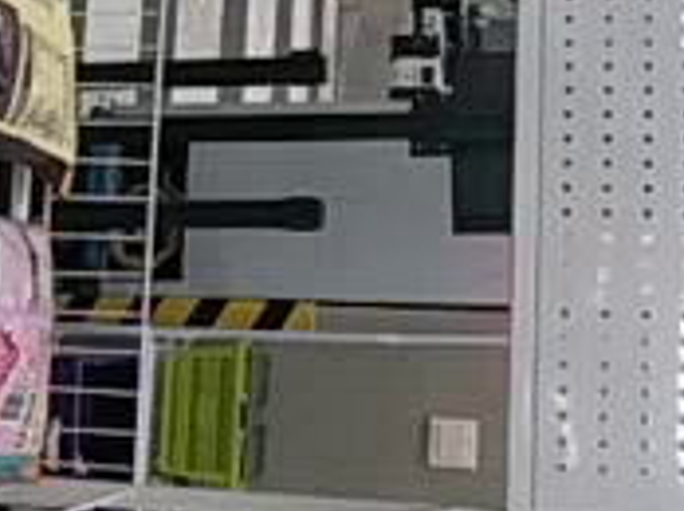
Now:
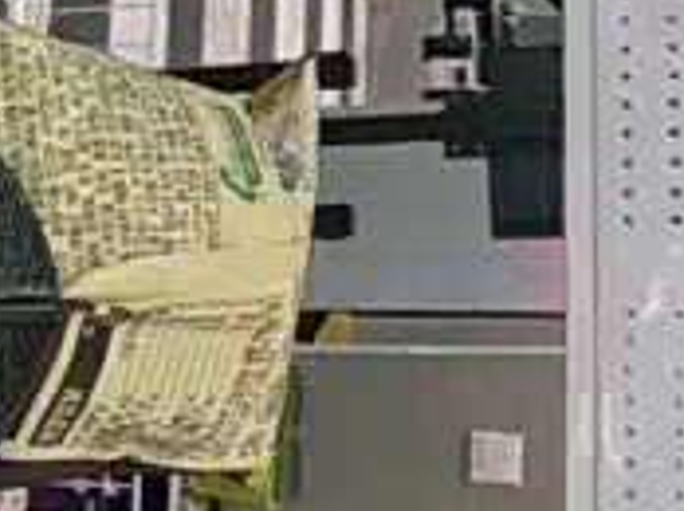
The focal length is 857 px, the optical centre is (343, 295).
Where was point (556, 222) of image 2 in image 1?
[508, 214]
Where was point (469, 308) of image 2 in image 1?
[431, 301]
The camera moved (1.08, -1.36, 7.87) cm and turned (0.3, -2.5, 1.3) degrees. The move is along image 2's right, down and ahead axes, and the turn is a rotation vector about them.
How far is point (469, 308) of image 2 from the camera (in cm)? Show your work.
Match in image 1: (431, 301)
Lens distortion: small
With the camera's turn undone = (431, 301) rotated by (-0.3, 2.5, -1.3) degrees = (469, 303)
Parallax in y = 303 - 308 = -5 px, too small to triangulate
Estimated depth ≈ 216.8 cm
